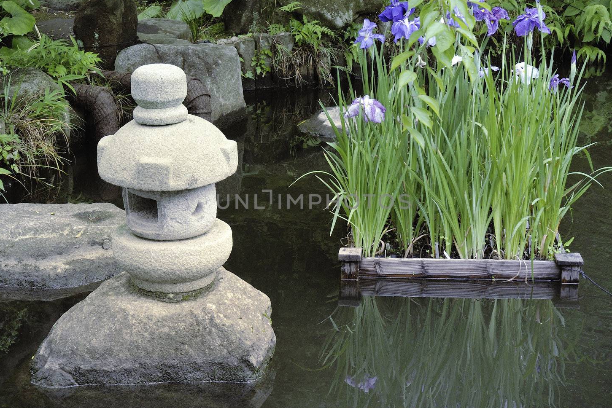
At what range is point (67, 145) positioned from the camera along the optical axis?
5537mm

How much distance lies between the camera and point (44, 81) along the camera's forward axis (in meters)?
5.54

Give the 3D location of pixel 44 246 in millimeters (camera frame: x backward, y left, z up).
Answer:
(-3685, 1527, -247)

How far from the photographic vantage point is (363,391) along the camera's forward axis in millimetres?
2814

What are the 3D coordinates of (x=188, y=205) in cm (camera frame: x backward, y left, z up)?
(-284, 53, -1)

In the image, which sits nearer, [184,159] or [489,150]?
[184,159]

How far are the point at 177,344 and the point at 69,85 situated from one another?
351 centimetres

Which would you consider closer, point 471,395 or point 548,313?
point 471,395

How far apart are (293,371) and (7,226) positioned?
2.02 metres

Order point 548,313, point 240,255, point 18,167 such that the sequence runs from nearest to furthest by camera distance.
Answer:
point 548,313
point 240,255
point 18,167

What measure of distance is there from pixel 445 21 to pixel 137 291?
189 cm

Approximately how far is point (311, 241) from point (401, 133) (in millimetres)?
996

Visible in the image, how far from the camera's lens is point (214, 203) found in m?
2.97

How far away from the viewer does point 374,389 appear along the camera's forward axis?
2825 millimetres

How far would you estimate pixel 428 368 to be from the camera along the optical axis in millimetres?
2961

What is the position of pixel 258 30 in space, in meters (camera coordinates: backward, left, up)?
(-8.33, 0.63, 2.30)

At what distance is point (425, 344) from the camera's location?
3150mm

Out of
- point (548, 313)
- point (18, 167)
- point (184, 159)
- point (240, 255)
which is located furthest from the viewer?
point (18, 167)

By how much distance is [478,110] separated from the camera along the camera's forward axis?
3.64 m

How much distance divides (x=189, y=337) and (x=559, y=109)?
8.45ft

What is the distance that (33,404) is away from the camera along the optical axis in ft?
8.77

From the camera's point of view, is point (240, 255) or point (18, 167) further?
point (18, 167)

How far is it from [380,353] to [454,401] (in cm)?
48
